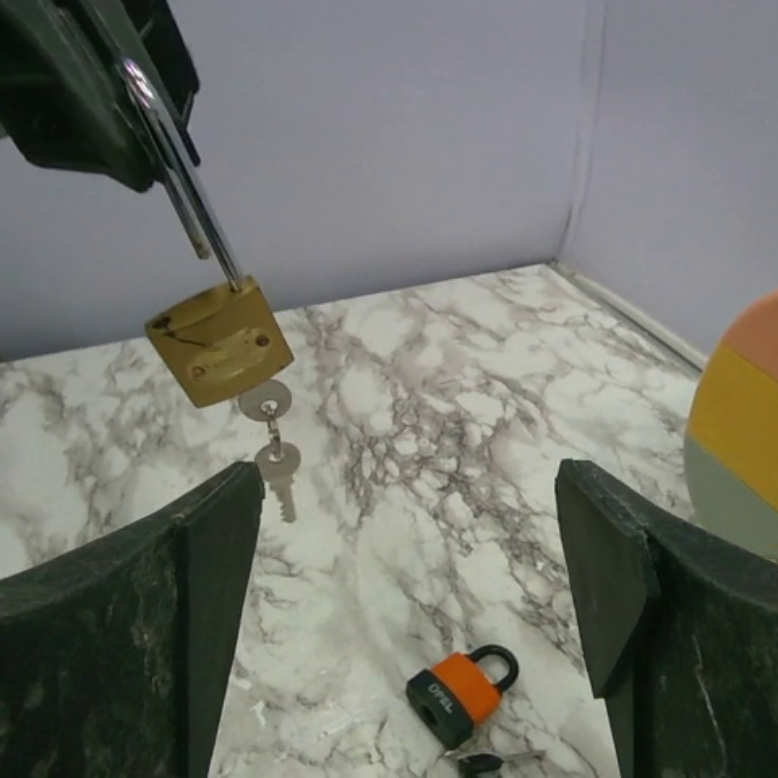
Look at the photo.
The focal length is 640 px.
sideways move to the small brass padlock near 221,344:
left 4.9 centimeters
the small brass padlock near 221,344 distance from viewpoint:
16.6 centimeters
